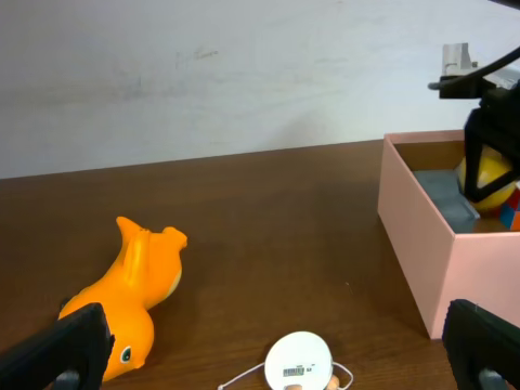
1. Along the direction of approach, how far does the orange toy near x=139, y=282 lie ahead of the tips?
Approx. 5.8 inches.
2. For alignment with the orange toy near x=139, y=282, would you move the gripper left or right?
Left.
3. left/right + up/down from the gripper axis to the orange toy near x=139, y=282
Left: 4.4 inches / down: 4.4 inches.
